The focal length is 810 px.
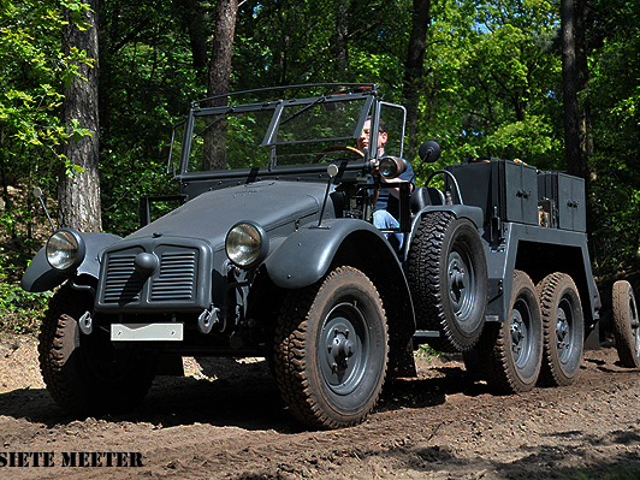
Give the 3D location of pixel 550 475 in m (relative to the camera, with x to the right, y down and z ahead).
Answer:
(1.16, 1.19, 4.10)

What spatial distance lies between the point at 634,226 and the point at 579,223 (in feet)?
28.0

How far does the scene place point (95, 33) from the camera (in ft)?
35.4

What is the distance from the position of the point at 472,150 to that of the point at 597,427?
2577cm

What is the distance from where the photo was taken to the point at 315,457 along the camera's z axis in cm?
453

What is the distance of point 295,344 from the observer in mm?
5249

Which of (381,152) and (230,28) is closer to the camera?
(381,152)

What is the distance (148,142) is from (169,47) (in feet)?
7.73

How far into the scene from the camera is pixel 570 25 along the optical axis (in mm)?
18903

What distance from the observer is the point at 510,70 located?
112ft

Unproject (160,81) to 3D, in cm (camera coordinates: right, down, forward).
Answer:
(-311, -310, 1581)

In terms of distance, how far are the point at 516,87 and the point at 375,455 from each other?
32499mm

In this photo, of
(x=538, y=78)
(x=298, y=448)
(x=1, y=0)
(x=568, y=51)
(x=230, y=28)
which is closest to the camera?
(x=298, y=448)

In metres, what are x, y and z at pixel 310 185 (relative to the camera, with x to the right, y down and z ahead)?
(-0.07, -0.44, 6.62)

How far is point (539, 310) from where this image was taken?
27.5 ft

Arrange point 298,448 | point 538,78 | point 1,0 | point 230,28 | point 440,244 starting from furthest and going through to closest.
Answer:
point 538,78 > point 230,28 > point 1,0 > point 440,244 > point 298,448

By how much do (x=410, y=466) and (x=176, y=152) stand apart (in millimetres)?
4239

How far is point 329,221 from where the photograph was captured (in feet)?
18.6

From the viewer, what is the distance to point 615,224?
17454 millimetres

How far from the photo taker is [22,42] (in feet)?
27.7

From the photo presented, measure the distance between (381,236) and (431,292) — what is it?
699 millimetres

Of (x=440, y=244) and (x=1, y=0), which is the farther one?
(x=1, y=0)

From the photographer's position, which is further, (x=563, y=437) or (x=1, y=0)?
(x=1, y=0)
